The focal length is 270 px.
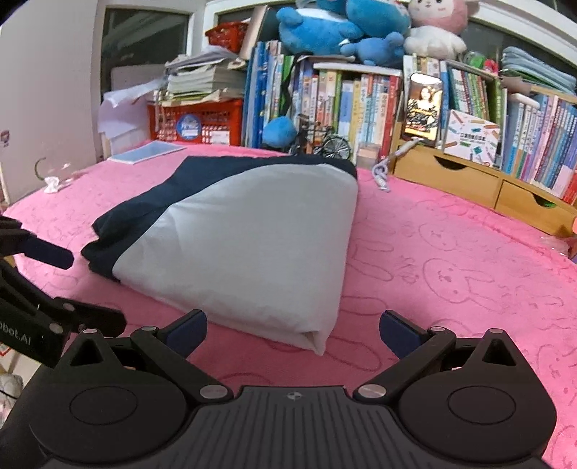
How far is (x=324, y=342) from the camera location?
0.524 ft

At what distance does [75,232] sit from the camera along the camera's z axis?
0.274 metres

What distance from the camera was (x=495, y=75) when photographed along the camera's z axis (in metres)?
0.372

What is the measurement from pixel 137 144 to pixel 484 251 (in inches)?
35.54

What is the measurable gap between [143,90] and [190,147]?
0.843 ft

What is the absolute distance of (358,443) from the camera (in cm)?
4.0

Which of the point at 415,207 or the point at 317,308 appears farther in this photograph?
the point at 415,207

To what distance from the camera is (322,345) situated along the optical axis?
0.524 ft

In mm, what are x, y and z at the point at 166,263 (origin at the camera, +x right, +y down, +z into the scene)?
(-99, 11, 195)

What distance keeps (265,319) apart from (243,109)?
0.576m

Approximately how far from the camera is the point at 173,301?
183 mm

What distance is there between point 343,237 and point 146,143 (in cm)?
74.2

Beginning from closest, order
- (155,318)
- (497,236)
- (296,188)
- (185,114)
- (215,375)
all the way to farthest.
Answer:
(215,375) < (155,318) < (296,188) < (497,236) < (185,114)

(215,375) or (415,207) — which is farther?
(415,207)

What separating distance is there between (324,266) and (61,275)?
0.263 meters

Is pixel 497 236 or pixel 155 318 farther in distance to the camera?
pixel 497 236

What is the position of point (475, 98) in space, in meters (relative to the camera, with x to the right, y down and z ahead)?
(0.394, -0.328, 0.423)

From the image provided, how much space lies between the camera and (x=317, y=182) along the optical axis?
1.038ft

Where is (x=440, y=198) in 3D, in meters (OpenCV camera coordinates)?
(0.274, -0.094, 0.449)

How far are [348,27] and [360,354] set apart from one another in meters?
0.621

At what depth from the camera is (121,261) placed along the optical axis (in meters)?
0.193

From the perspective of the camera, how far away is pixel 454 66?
0.413 m

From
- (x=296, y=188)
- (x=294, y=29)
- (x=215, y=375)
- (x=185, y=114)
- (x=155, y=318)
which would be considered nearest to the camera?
(x=215, y=375)
